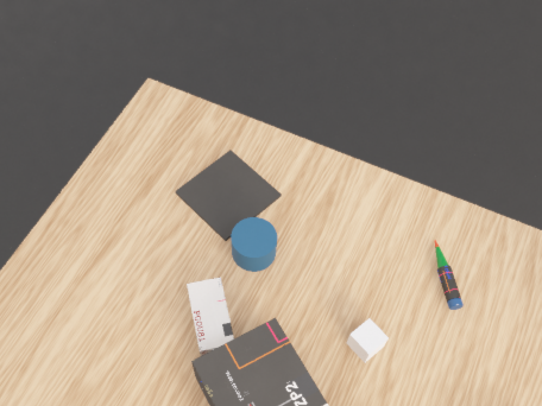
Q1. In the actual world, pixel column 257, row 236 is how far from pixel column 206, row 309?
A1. 0.11 m.

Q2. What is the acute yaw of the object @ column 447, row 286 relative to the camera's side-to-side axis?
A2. 82 deg.

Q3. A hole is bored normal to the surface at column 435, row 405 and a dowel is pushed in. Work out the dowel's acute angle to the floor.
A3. 90 deg.

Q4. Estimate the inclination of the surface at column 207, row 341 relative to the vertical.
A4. 90 deg.

